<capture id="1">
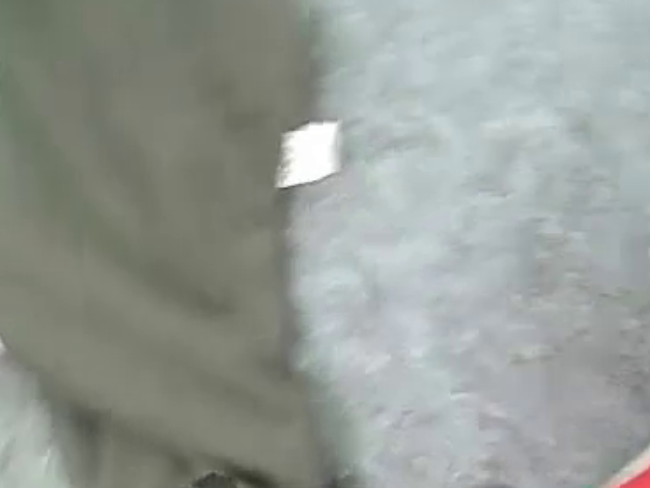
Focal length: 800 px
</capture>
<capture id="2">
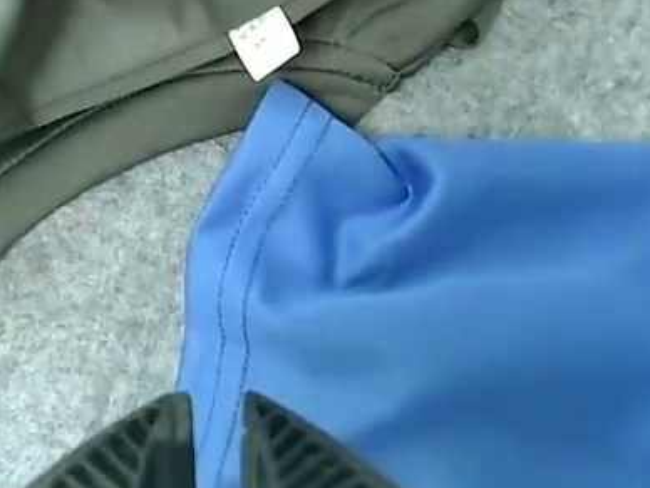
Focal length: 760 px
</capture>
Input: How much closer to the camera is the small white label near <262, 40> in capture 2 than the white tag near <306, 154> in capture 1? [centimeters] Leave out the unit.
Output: 6.7
